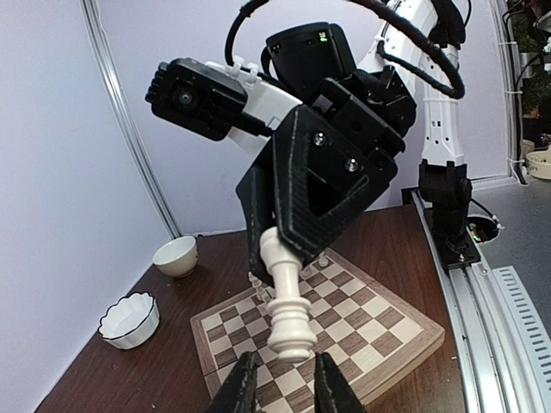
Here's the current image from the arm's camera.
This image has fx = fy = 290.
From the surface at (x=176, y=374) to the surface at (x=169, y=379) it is 0.6 inches.
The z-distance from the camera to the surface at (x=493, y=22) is 17.1 inches.
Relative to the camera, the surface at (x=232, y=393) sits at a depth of 2.6 inches.
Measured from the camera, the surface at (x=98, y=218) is 25.6 inches away.
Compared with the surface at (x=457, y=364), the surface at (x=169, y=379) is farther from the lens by 4.3 inches.
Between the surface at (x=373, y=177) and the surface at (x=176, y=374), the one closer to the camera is the surface at (x=373, y=177).
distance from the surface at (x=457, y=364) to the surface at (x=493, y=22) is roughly 27.1 inches
